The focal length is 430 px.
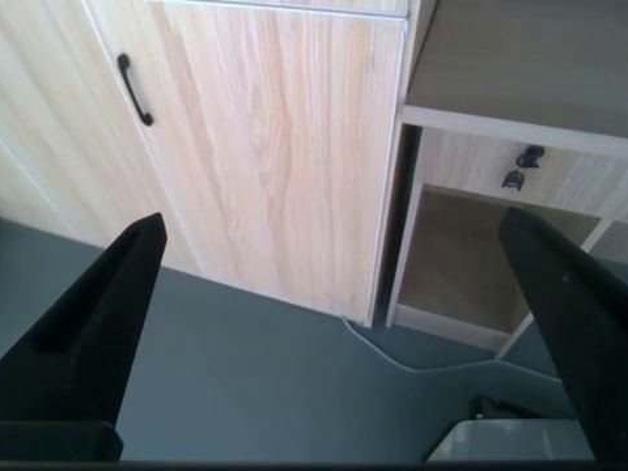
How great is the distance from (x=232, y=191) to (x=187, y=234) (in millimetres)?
199

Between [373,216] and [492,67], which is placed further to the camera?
[373,216]

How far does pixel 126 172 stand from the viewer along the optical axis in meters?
0.743

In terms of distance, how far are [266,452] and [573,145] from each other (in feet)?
2.345

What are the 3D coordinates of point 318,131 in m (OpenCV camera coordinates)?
(0.004, -0.131, 0.555)

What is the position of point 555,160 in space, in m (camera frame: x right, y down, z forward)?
(0.270, -0.084, 0.506)

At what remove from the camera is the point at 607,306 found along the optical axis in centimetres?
9.4

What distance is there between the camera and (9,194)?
3.110 feet

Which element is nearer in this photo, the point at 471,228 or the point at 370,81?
the point at 370,81

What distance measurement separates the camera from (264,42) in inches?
18.92

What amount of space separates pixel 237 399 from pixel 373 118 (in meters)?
0.636

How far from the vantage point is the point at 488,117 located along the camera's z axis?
47.9 cm

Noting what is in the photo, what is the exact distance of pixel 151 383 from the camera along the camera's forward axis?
894mm

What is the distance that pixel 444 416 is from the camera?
2.836 feet

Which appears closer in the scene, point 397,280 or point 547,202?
point 547,202

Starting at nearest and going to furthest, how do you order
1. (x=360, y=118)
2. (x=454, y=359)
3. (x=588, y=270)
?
(x=588, y=270)
(x=360, y=118)
(x=454, y=359)

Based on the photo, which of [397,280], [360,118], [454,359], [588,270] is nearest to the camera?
[588,270]

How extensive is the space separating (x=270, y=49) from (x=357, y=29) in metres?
0.102

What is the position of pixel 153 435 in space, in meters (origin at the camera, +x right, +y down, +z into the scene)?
(-0.318, 0.395, 0.833)

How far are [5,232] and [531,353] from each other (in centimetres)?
133.4

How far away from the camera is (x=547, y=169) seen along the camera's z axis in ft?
1.700

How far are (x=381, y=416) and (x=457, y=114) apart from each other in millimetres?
618

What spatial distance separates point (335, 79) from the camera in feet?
1.615
